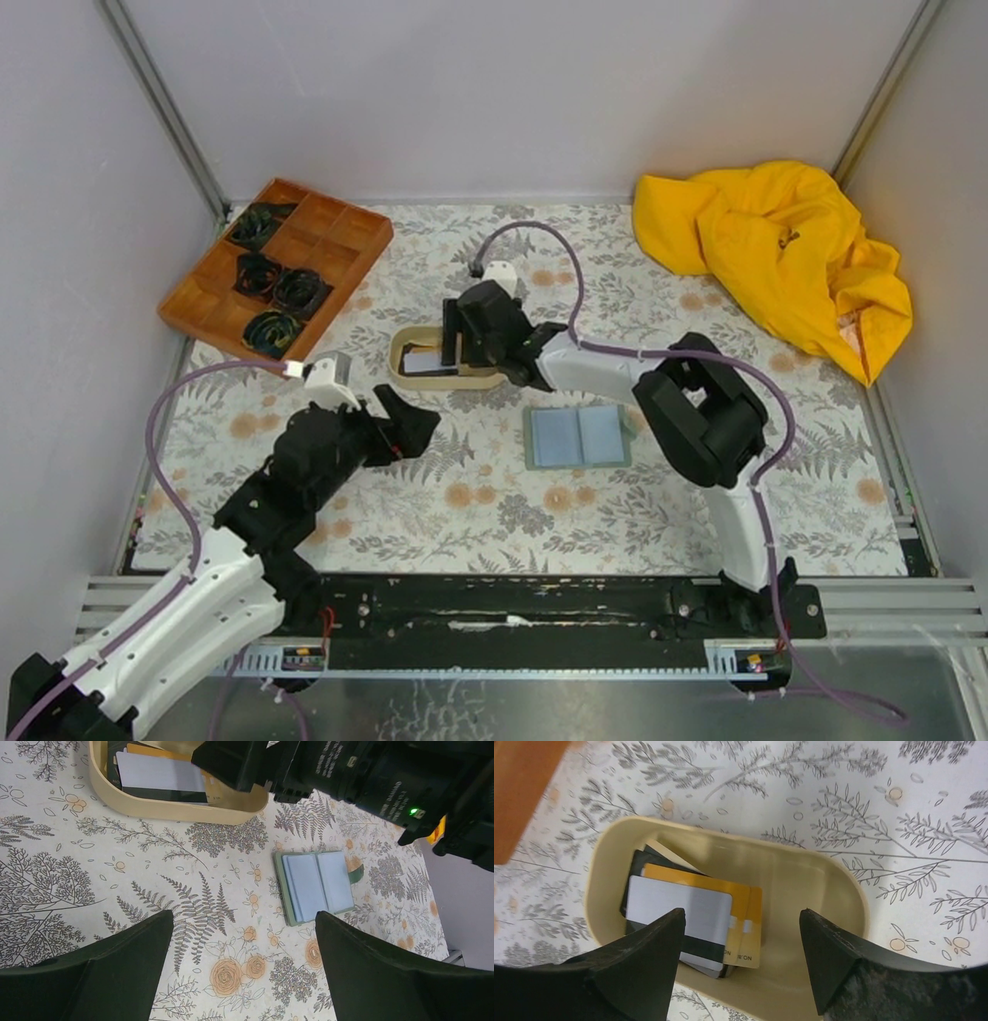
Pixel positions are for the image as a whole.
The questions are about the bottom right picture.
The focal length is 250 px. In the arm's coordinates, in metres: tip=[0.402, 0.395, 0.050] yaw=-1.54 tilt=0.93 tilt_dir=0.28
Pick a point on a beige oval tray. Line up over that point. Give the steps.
Beige oval tray: pixel (820, 887)
Going straight down, the gripper lands at: (750, 912)
Offset right in the picture ≈ 0.044 m
Offset up in the picture ≈ 0.016 m
Picture right, in the arm's axes = (cos(yaw), sin(yaw)) = (cos(-1.54), sin(-1.54)) = (0.031, -1.000)
Picture up, in the arm's axes = (-sin(yaw), cos(yaw)) = (1.000, 0.031)
Move = offset right × picture right + offset up × picture up = 0.044 × (0.031, -1.000) + 0.016 × (1.000, 0.031) = (0.017, -0.044) m
Target = tip + move = (0.402, 0.395) + (0.017, -0.044) = (0.419, 0.351) m
Distance to move = √(0.017² + (-0.044)²) = 0.047 m
Lined up before moving (within 0.02 m)? 0.047 ≥ 0.02, so no
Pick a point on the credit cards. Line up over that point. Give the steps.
Credit cards: pixel (692, 919)
Going straight down, the gripper lands at: (750, 912)
Offset right in the picture ≈ -0.042 m
Offset up in the picture ≈ -0.007 m
Picture right, in the arm's axes = (cos(yaw), sin(yaw)) = (cos(-1.54), sin(-1.54)) = (0.031, -1.000)
Picture up, in the arm's axes = (-sin(yaw), cos(yaw)) = (1.000, 0.031)
Move = offset right × picture right + offset up × picture up = -0.042 × (0.031, -1.000) + (-0.007) × (1.000, 0.031) = (-0.008, 0.042) m
Target = tip + move = (0.402, 0.395) + (-0.008, 0.042) = (0.394, 0.437) m
Distance to move = √((-0.008)² + 0.042²) = 0.043 m
Lined up before moving (within 0.02 m)? 0.043 ≥ 0.02, so no
